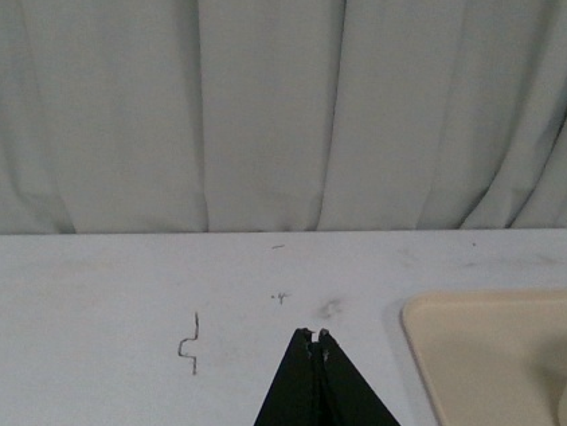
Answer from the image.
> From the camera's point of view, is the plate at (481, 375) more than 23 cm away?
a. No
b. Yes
b
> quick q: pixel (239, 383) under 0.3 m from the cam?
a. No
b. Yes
a
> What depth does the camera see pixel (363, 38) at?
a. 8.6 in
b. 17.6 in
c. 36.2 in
b
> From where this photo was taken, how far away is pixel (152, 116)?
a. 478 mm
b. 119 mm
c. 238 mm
a
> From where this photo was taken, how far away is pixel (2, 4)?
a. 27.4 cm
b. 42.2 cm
b
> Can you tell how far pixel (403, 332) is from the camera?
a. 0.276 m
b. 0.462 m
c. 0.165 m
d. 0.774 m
b
